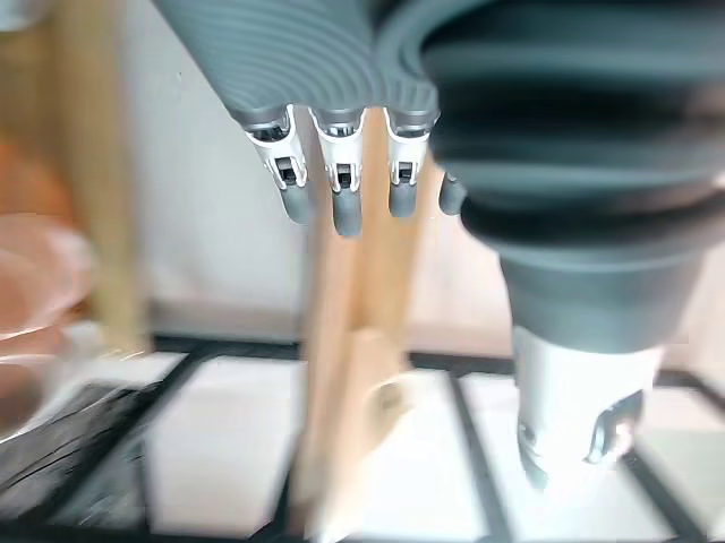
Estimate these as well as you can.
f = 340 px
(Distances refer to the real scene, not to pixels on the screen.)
Q: How far does pixel (350, 233) sit from pixel (707, 220)? Tell me briefly.
A: Somewhere around 12 cm.
Q: I'd like to know which is nearer the camera: pixel (568, 491) or pixel (707, 220). Answer in a sentence.
A: Pixel (707, 220) is the nearer one.
Q: How far away does pixel (576, 167) sit from the point where this was shot? Tell me briefly.
A: Looks like 5 cm.
